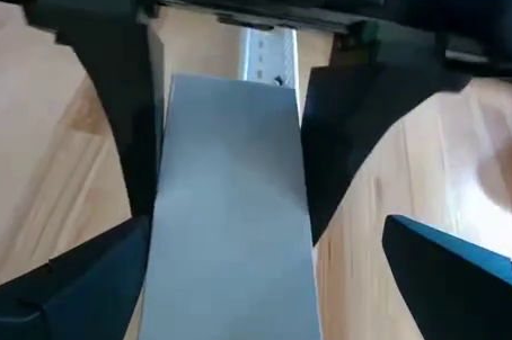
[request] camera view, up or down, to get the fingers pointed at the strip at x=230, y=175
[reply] up
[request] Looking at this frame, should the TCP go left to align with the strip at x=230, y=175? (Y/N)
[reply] Y
